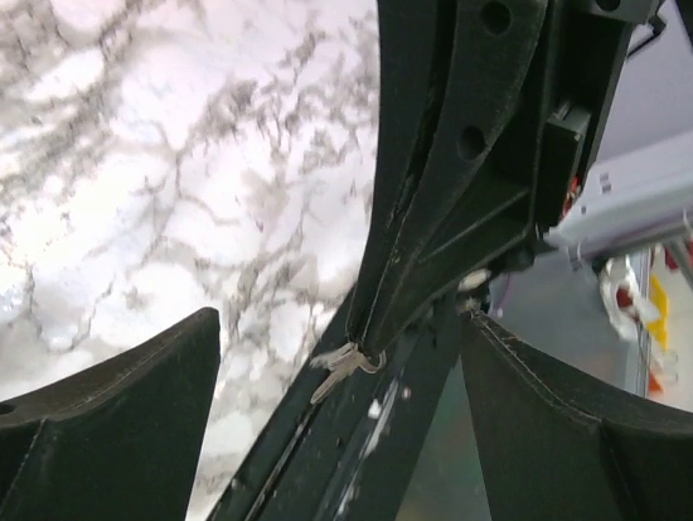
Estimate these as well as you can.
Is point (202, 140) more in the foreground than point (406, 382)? Yes
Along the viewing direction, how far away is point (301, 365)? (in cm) Along the camera's viewing axis, point (301, 365) is 43.5 centimetres out.
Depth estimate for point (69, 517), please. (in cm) The image puts point (69, 517) at a depth of 7.4 centimetres.
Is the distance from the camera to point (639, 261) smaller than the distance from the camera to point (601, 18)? No
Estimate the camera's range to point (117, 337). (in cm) Point (117, 337) has a depth from the camera of 34.5 centimetres.
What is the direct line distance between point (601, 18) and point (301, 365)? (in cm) The estimated distance from point (301, 365) to point (601, 18) is 36.0 centimetres.
